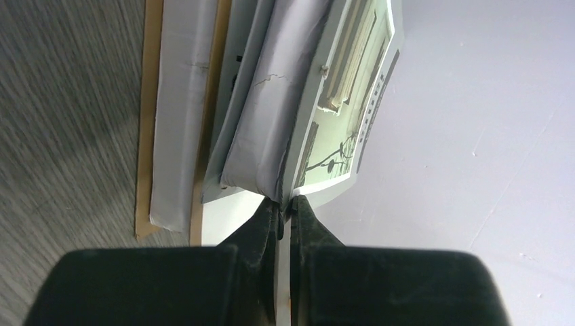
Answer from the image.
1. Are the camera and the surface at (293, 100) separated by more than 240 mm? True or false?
False.
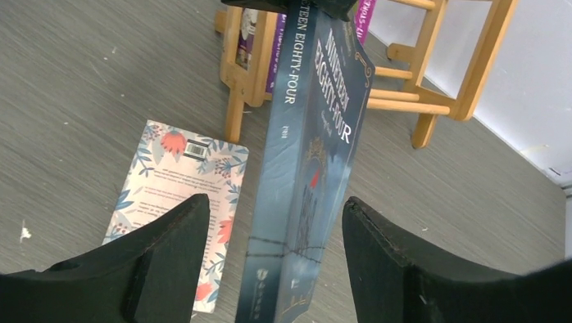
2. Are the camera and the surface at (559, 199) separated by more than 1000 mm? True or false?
False.
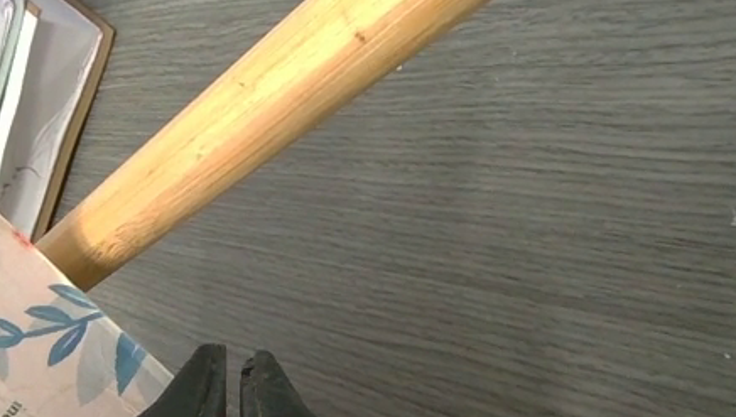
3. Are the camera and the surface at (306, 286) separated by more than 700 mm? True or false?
False.
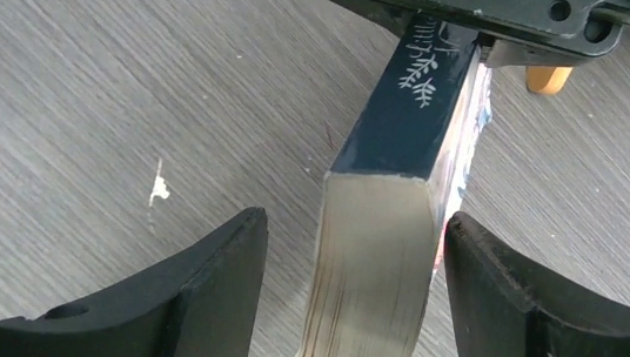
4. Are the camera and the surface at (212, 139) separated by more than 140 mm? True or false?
True.
